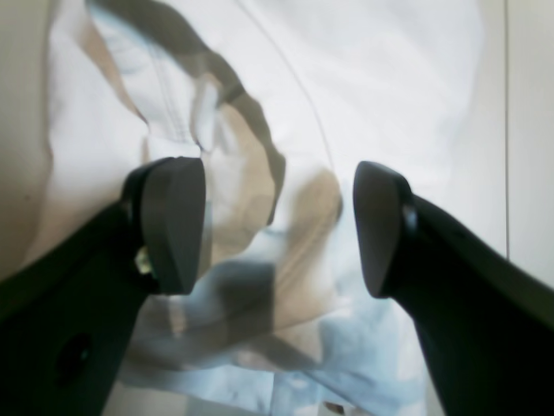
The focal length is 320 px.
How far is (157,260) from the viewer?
8.6 cm

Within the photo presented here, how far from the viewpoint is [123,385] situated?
7.96 inches

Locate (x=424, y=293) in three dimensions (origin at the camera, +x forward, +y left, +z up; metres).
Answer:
(0.077, -0.036, -0.021)

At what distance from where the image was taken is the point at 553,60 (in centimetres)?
21.5

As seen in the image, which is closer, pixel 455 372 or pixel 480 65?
pixel 455 372

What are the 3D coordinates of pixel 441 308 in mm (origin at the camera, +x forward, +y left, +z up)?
(71, -37, -22)

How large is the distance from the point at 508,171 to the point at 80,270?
0.25 metres

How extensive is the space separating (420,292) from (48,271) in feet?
0.27

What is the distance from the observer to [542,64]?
21.4 centimetres

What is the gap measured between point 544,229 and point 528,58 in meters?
0.12

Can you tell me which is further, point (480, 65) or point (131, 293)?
point (480, 65)

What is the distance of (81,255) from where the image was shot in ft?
0.22

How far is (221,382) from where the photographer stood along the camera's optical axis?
19.4 centimetres

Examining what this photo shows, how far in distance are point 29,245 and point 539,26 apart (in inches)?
14.69

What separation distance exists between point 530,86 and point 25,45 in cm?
34.0

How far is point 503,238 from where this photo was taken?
0.692ft

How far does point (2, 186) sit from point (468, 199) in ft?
1.01

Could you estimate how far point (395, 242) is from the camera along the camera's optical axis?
0.08m

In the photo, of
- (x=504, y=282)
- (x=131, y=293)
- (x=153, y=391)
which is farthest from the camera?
(x=153, y=391)

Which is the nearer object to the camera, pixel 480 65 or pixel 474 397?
pixel 474 397

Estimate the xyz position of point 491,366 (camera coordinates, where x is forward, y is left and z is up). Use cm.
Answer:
(5.8, -3.9, -2.9)

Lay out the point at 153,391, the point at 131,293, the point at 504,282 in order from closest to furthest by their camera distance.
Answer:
the point at 504,282, the point at 131,293, the point at 153,391

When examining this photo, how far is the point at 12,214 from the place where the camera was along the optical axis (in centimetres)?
20.4
